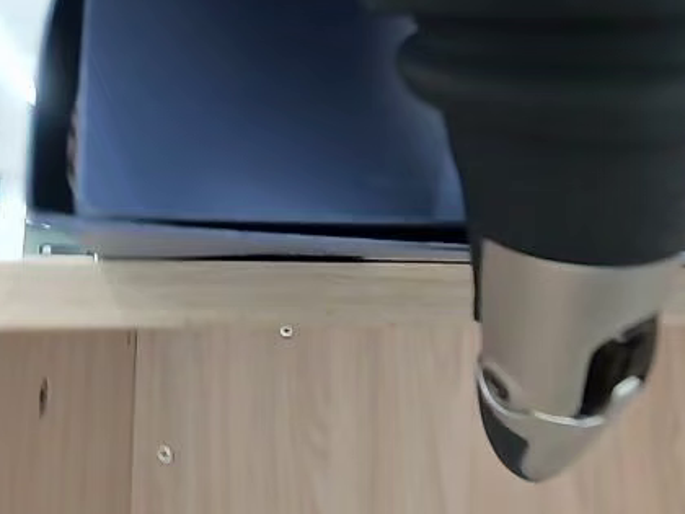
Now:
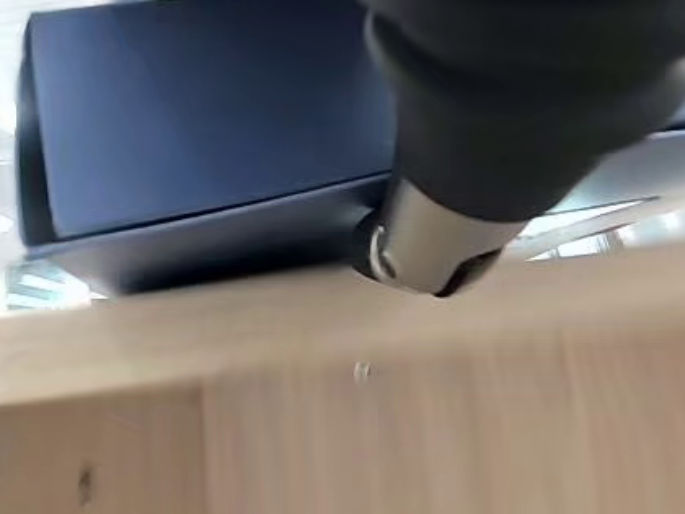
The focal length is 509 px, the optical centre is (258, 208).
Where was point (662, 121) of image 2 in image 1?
on the gripper
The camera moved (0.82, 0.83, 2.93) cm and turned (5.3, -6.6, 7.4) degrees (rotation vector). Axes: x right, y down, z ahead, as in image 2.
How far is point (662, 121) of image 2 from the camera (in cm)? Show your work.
In image 1: it moves with the camera, so can't triangulate
Estimated depth ≈ 6.0 cm
